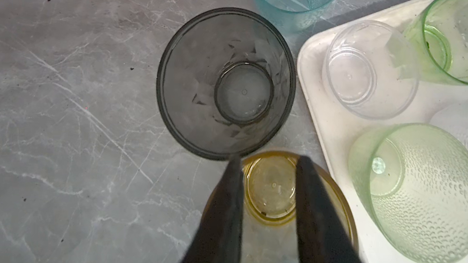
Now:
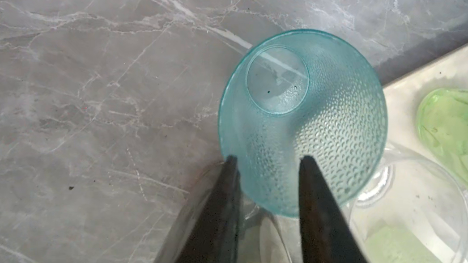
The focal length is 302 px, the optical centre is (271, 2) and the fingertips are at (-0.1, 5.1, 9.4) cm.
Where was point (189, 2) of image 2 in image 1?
out of view
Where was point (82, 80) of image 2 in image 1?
out of view
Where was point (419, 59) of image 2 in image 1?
[398, 2]
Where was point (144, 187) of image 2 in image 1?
[183, 75]
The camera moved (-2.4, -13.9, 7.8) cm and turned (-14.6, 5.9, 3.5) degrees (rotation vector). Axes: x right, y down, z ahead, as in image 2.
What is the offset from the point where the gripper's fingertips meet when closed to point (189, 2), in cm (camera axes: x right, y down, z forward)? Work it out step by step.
Match in image 1: out of view, so can't triangulate
Depth by eye ≈ 25.1 cm
Right of the camera = (x - centre x) * depth / focal length = (189 - 271) * 25.1 / 302 = -6.8 cm
Down from the camera = (y - centre y) * depth / focal length = (2 - 2) * 25.1 / 302 = 0.0 cm
Offset = (right, down, depth) - fingertips = (-6.8, 0.0, 25.1) - (-0.1, 5.1, 9.4) = (-6.7, -5.1, 15.7) cm
Would the fingertips close on that exact spot? no
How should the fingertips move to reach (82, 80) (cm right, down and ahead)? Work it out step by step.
Match in image 1: out of view, so can't triangulate
Depth by eye ≈ 23.9 cm
Right of the camera ≈ -14.9 cm
Down from the camera ≈ 5.8 cm
Offset = (right, down, depth) - fingertips = (-14.9, 5.8, 23.9) - (-0.1, 5.1, 9.4) = (-14.8, 0.7, 14.5) cm
Would the fingertips close on that exact spot? no
